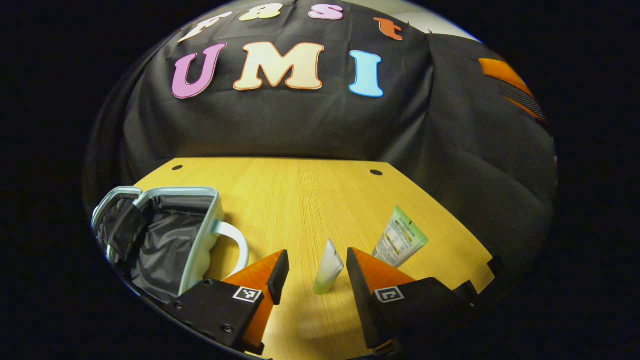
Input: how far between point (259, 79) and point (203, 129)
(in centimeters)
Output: 33.8
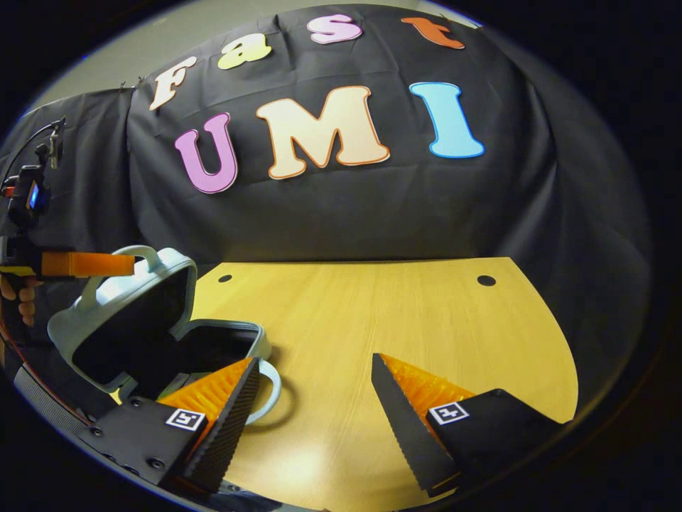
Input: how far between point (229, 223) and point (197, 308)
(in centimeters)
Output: 35.5
